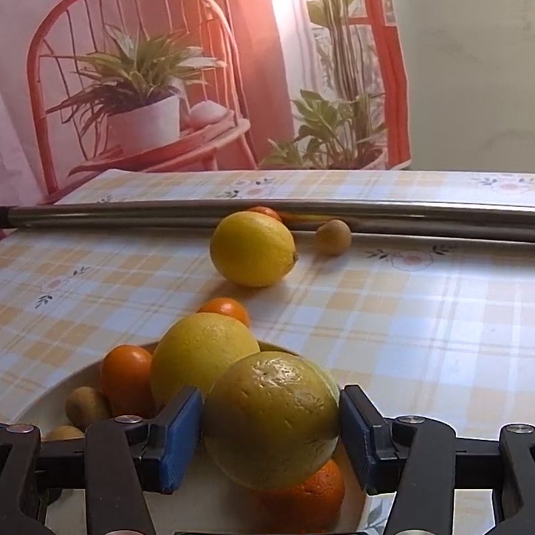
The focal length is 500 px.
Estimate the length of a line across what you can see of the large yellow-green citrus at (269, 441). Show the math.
Real size ≈ 4.0 cm
Edge pixels: (268, 351), (271, 492)
Size in the image = √((271 − 268)² + (492 − 351)²) = 141 px
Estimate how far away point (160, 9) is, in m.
0.785
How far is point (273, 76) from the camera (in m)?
0.977
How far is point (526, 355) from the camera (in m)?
0.253
